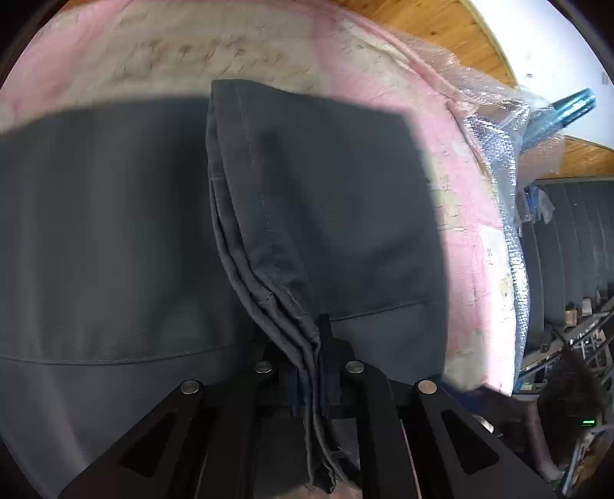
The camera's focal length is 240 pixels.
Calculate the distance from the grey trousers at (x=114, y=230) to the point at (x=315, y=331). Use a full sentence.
The distance of the grey trousers at (x=114, y=230) from the point at (x=315, y=331) is about 0.115 m.
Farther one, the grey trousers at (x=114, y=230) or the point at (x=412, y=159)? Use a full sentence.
As for the grey trousers at (x=114, y=230) and the point at (x=412, y=159), the farther away is the point at (x=412, y=159).
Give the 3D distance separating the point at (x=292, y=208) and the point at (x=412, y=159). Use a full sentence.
The segment joining the point at (x=292, y=208) and the point at (x=412, y=159) has a length of 0.133 m.
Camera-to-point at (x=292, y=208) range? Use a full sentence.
The point at (x=292, y=208) is at a depth of 0.129 m.
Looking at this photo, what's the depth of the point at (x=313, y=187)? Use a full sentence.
The image puts the point at (x=313, y=187) at a depth of 0.139 m.
